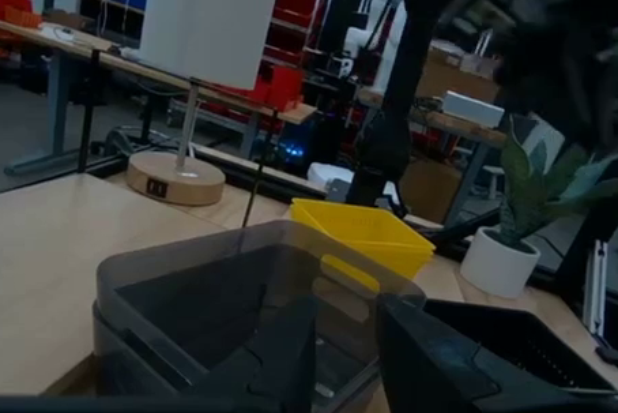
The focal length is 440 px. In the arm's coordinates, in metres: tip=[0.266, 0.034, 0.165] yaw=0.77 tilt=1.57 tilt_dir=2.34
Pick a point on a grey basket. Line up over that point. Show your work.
Grey basket: at (228, 310)
Where the gripper would land: below the image
Offset right in the image: about -0.039 m
Offset up in the image: about 0.222 m
Image right, in the arm's axes = (cos(yaw), sin(yaw)) = (cos(0.77), sin(0.77)) = (0.718, 0.696)
Image up, in the arm's axes = (-sin(yaw), cos(yaw)) = (-0.696, 0.718)
Move = offset right * image right + offset up * image up = -0.039 * (0.718, 0.696) + 0.222 * (-0.696, 0.718) = (-0.183, 0.132) m
Target = tip + move = (0.266, 0.034) + (-0.183, 0.132) = (0.083, 0.166) m
Distance to move = sqrt((-0.183)^2 + 0.132^2) = 0.226 m
Lined up already (within 0.02 m)? 0.226 >= 0.02, so no
